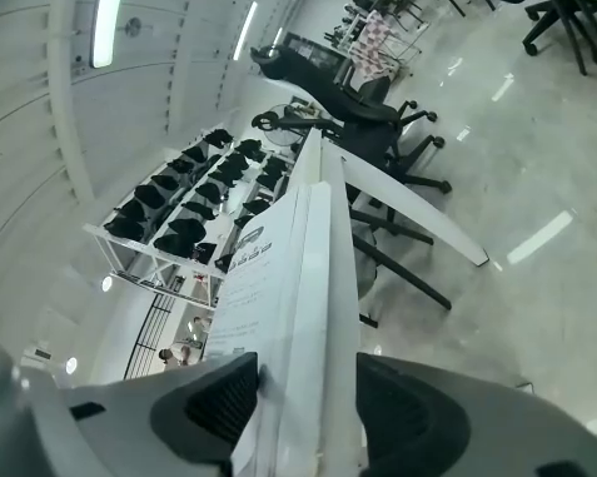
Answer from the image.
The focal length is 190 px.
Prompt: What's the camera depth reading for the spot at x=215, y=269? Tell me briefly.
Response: 1089mm, roughly.

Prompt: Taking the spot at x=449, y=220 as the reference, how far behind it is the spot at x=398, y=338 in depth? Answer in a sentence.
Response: The spot at x=398, y=338 is 306mm farther back.

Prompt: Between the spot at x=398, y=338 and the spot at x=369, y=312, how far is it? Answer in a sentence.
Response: It comes to 278mm.

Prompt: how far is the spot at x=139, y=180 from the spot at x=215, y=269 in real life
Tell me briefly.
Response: roughly 2154mm

